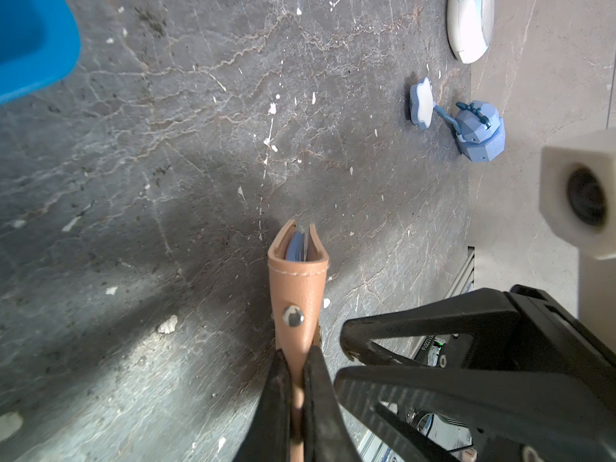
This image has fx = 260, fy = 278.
In this image, the depth of point (415, 334) is roughly thirteen centimetres.
The camera depth at the snap button at (293, 316) is eight centimetres.
Looking through the camera, point (312, 348) is about nine centimetres away.
Point (307, 352) lies at roughly eight centimetres from the camera.
In this image, the depth of point (16, 244) is roughly seven centimetres.
The camera's distance to point (292, 181) is greater than its distance to point (224, 192) by three centimetres.
